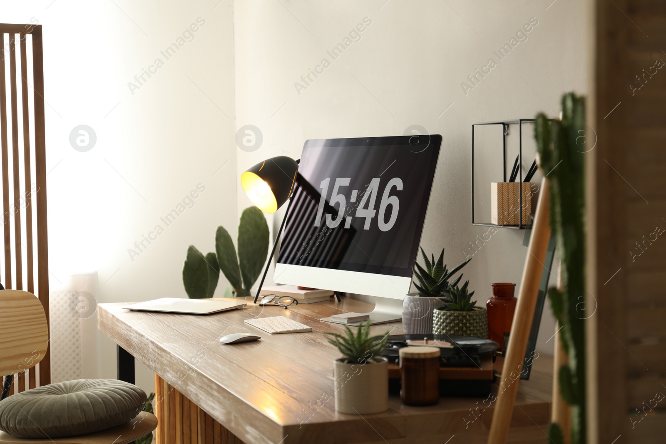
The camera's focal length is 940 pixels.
- range the computer monitor at (359, 217) to the monitor stand at (380, 312) (metres): 0.27
- depth to the computer monitor (metres): 2.60
- est. distance the silver laptop at (185, 306) to the black desk lamp at (269, 190) (metres): 0.42
- the surface at (148, 231) z distance from camera (metres): 3.95
- the black desk lamp depth value (metres): 2.79
- point-to-point distance the surface at (406, 28)–the surface at (369, 45) (metres): 0.22
